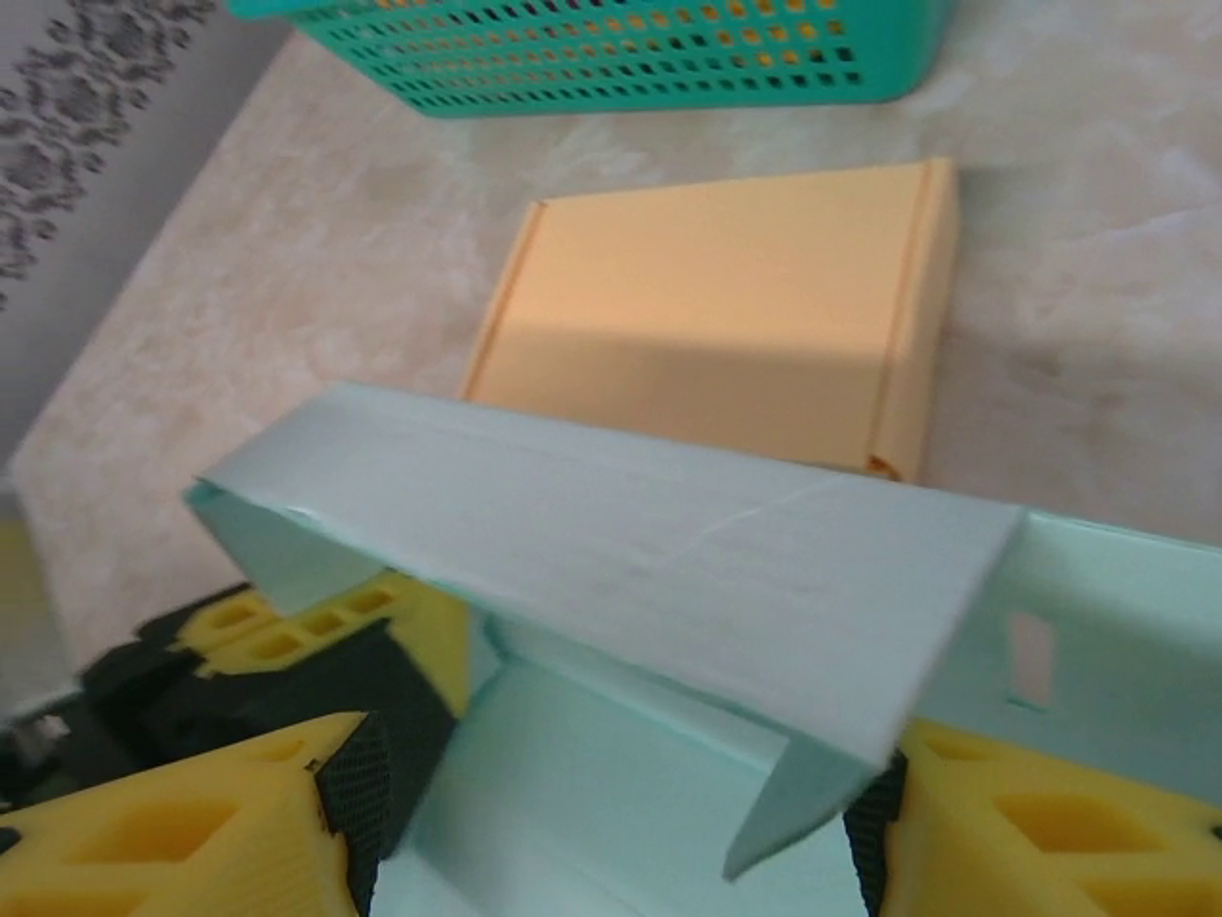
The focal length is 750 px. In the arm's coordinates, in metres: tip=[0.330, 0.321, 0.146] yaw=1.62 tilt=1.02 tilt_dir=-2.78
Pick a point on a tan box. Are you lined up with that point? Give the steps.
Tan box: at (757, 316)
Spot straight below the gripper: (839, 812)
Gap right in the picture: about 0.006 m (measured in the arm's xy plane; from this camera angle, the point appears left of the landing spot)
Gap up in the picture: about 0.133 m
Picture right, in the arm's axes = (cos(yaw), sin(yaw)) = (cos(1.62), sin(1.62)) = (-0.049, 0.999)
Picture up, in the arm's axes = (-sin(yaw), cos(yaw)) = (-0.999, -0.049)
Move = gap right * picture right + gap up * picture up = 0.006 * (-0.049, 0.999) + 0.133 * (-0.999, -0.049) = (-0.133, -0.001) m
Target = tip + move = (0.330, 0.321) + (-0.133, -0.001) = (0.197, 0.320) m
Distance to move = sqrt((-0.133)^2 + (-0.001)^2) = 0.133 m
Lined up (within 0.02 m)? 0.133 >= 0.02, so no
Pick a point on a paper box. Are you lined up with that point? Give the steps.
Paper box: at (722, 629)
Spot straight below the gripper: (839, 812)
Gap right in the picture: about 0.019 m (measured in the arm's xy plane; from this camera angle, the point appears left of the landing spot)
Gap up in the picture: about 0.011 m
Picture right, in the arm's axes = (cos(yaw), sin(yaw)) = (cos(1.62), sin(1.62)) = (-0.049, 0.999)
Picture up, in the arm's axes = (-sin(yaw), cos(yaw)) = (-0.999, -0.049)
Move = gap right * picture right + gap up * picture up = 0.019 * (-0.049, 0.999) + 0.011 * (-0.999, -0.049) = (-0.012, 0.018) m
Target = tip + move = (0.330, 0.321) + (-0.012, 0.018) = (0.318, 0.339) m
Distance to move = sqrt((-0.012)^2 + 0.018^2) = 0.022 m
Lined up (within 0.02 m)? 0.022 >= 0.02, so no
